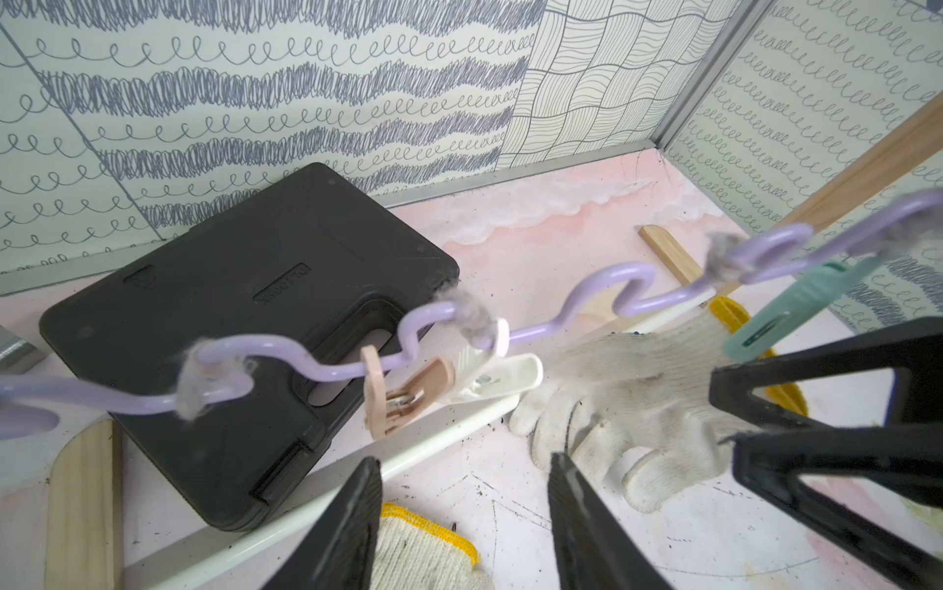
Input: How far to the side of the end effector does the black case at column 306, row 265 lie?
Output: Left: 0.126 m
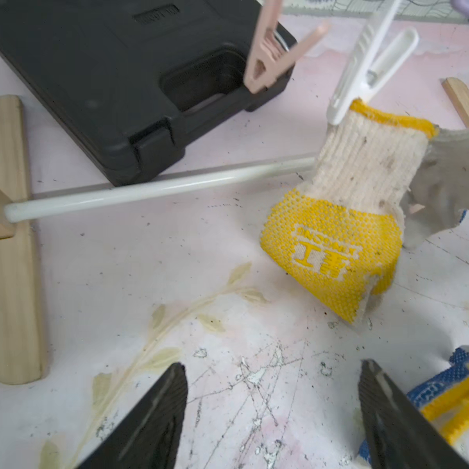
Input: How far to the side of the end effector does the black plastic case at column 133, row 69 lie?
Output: Left: 0.113 m
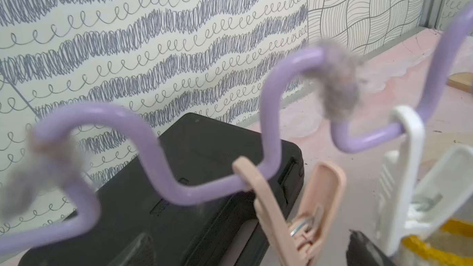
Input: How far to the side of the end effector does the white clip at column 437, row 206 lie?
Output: Right: 0.073 m
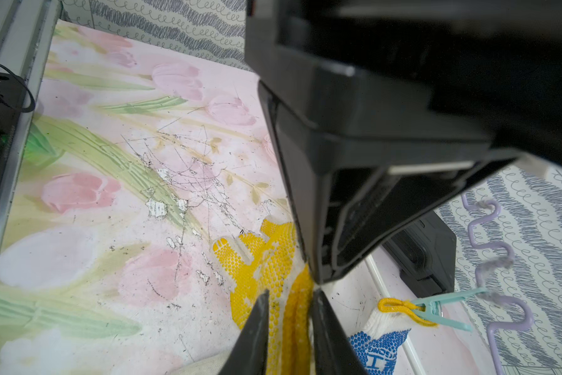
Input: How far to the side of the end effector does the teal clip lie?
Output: Right: 0.153 m
